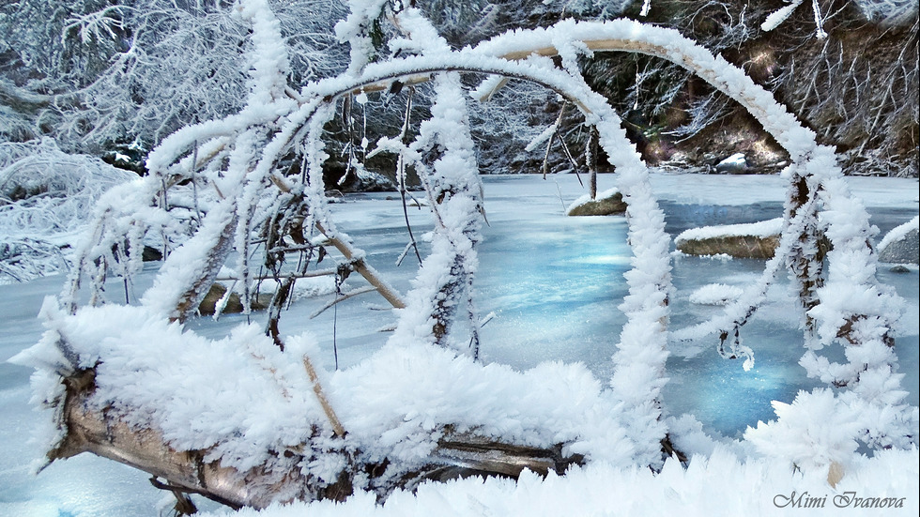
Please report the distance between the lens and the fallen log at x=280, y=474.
Approximately 1.58m
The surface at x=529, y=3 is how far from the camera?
Approximately 3.81m
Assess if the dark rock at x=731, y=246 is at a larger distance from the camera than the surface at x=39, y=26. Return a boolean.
True
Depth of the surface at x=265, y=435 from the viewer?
Approximately 1.57m
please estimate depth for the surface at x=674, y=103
Approximately 4.16m
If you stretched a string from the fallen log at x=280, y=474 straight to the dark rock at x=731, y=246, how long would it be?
Approximately 3.38m
